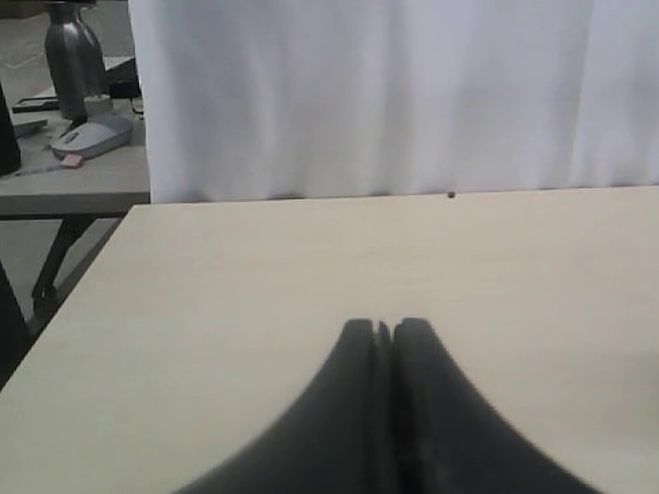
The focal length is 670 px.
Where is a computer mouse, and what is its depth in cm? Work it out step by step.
Position in the image: (103, 134)
Edges: (55, 153), (131, 121)
Size in the image = √((131 − 55)² + (153 − 121)²) = 82 px
True size ≈ 11.7 cm
Depth = focal length × true size / size in the image = 670 × 11.7 / 82 = 95.6 cm
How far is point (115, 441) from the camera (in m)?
0.396
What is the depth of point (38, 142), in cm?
92.8
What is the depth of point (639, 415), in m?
0.405
